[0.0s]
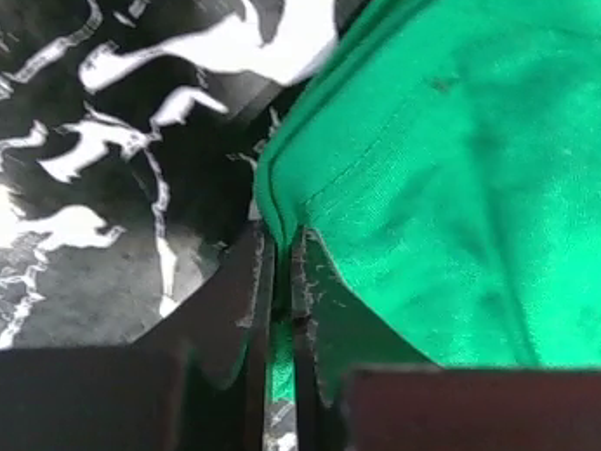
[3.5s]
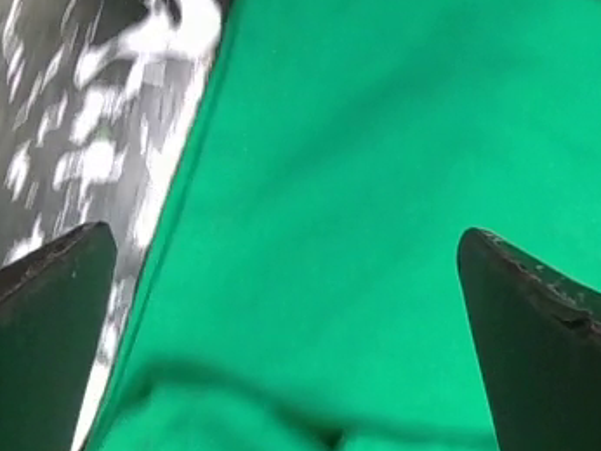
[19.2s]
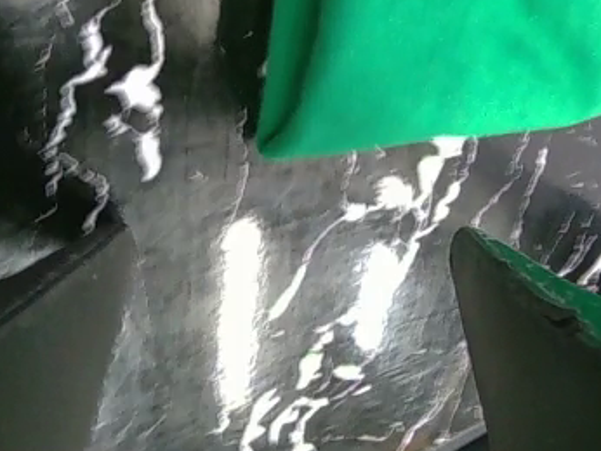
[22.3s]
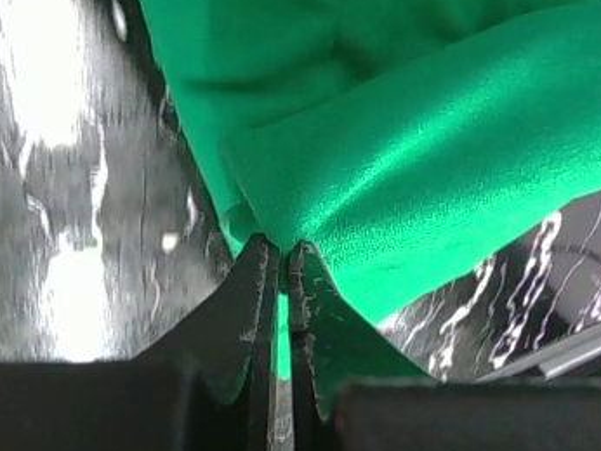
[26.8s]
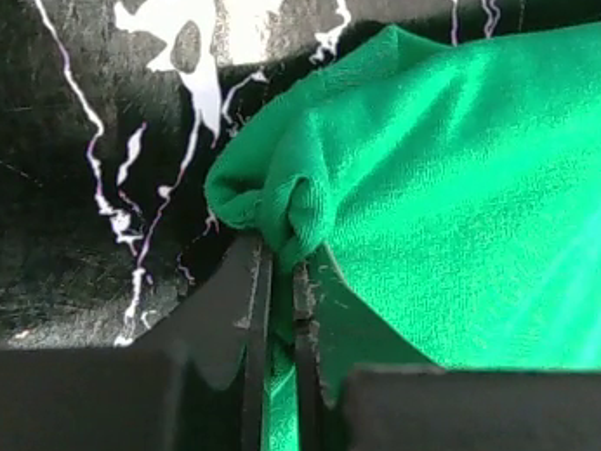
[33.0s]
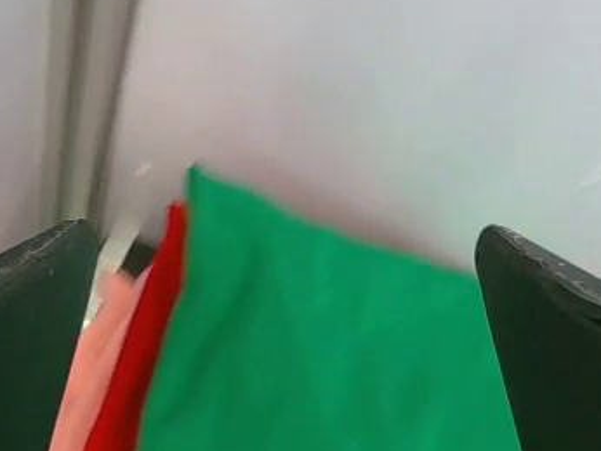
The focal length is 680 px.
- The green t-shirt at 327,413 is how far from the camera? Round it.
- 30cm.
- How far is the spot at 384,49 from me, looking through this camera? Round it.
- 28cm.
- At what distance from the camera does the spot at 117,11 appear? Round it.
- 27cm.
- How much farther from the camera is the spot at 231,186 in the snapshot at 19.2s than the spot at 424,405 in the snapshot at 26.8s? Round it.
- 12cm.
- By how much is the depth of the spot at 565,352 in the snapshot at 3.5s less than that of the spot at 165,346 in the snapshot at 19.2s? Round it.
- 8cm.
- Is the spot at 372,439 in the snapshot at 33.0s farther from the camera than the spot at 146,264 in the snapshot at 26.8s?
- Yes.
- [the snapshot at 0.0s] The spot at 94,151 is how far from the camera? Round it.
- 13cm.
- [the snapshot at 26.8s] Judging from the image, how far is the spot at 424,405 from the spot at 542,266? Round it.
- 16cm.
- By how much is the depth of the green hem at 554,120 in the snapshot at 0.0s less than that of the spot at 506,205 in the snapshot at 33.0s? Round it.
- 18cm.
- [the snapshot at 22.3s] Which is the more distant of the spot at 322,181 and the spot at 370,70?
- The spot at 370,70.
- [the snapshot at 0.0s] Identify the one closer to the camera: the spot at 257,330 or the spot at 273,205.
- The spot at 257,330.
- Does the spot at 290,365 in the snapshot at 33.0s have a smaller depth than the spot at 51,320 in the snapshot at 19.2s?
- No.
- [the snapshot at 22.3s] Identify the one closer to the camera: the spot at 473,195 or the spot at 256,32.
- The spot at 473,195.
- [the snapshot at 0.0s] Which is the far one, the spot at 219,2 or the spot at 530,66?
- The spot at 530,66.
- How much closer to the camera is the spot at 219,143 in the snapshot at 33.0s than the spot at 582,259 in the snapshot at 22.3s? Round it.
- 11cm.
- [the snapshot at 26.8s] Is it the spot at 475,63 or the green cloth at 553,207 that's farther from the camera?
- The green cloth at 553,207.
